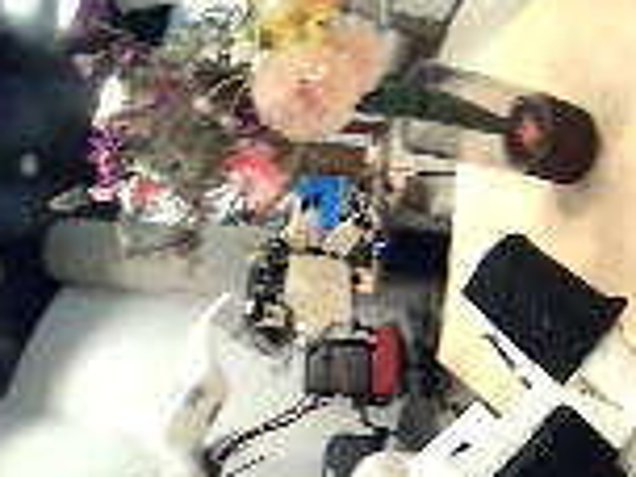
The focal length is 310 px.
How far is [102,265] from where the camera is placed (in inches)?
98.90

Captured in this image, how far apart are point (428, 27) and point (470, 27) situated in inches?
23.19

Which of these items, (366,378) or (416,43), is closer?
(366,378)

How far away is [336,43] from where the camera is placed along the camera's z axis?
0.665 ft

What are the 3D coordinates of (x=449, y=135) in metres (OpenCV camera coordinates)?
(0.152, -0.122, 0.349)

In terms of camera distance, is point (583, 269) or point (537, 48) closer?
point (583, 269)

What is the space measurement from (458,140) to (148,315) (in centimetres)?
281.9

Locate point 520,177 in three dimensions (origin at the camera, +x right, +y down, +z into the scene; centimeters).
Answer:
(36.2, -11.8, 51.1)

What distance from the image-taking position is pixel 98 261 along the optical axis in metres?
2.498

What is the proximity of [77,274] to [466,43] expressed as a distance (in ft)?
12.633

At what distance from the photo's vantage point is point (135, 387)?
193.4cm

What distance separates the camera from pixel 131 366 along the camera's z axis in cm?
207.3

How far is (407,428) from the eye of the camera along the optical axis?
139.5 cm

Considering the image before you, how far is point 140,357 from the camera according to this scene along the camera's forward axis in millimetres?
2143

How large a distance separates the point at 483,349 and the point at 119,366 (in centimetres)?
251.4

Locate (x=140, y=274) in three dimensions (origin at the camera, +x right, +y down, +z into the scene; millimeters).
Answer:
(-1575, 279, 2560)

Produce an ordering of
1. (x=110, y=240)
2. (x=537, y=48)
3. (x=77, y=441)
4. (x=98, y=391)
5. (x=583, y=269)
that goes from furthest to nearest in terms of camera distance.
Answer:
(x=110, y=240)
(x=98, y=391)
(x=77, y=441)
(x=537, y=48)
(x=583, y=269)

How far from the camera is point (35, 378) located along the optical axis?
183.1 cm

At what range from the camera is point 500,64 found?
577mm

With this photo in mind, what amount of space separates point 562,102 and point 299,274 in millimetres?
432

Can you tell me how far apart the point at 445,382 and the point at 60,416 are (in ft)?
9.271

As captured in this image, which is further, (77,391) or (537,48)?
(77,391)

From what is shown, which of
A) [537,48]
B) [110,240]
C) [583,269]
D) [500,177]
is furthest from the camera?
[110,240]
